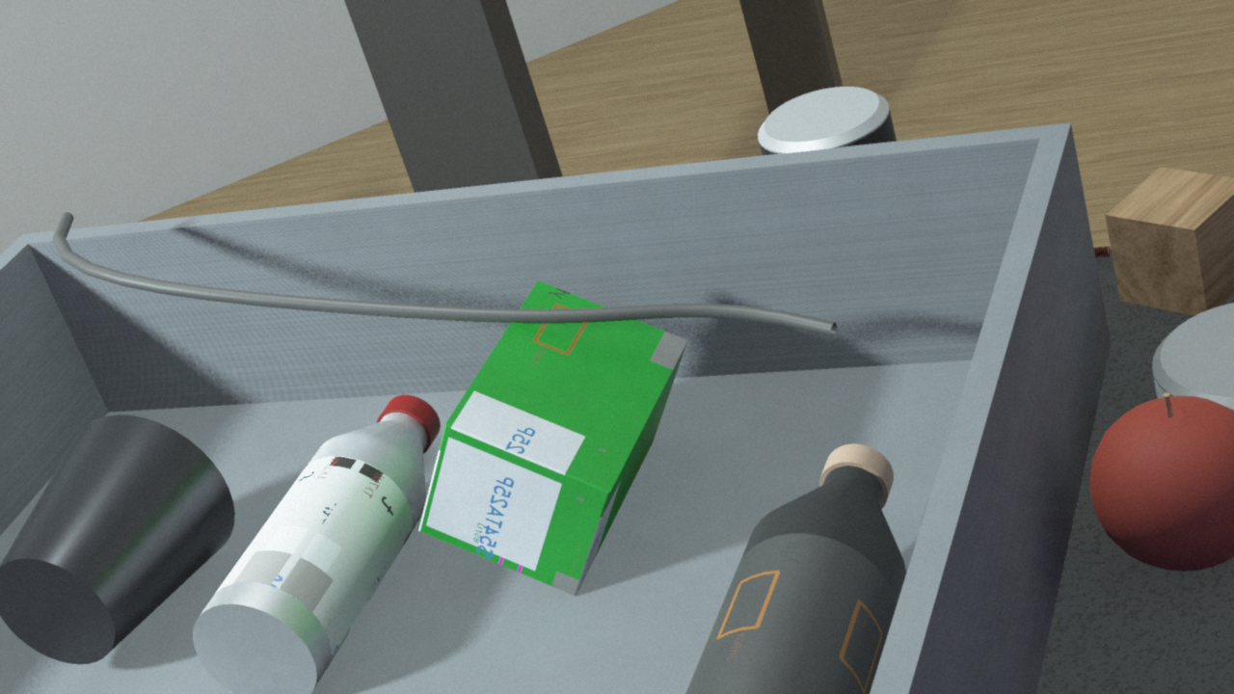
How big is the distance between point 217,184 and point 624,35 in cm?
87.9

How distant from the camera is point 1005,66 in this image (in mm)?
3502

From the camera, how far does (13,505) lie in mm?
1119

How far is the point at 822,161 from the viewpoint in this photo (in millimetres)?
953

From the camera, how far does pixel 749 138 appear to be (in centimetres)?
354.2

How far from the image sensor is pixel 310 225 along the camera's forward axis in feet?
3.514

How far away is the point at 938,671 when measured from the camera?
0.653m

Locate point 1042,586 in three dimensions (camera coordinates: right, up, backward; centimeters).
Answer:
(16.9, -9.5, -80.2)

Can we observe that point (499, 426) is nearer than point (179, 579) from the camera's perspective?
Yes

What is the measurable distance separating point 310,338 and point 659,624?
1.078 feet

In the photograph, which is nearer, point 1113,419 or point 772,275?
point 1113,419

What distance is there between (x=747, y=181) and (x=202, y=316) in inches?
13.47

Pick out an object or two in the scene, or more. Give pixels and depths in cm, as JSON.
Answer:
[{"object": "bottle", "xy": [812, 590], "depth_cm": 76.4}]

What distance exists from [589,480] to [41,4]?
316.9 centimetres

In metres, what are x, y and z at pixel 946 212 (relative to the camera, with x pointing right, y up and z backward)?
(0.155, 0.063, -0.947)

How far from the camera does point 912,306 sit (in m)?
0.982

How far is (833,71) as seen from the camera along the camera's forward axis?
3.311 metres
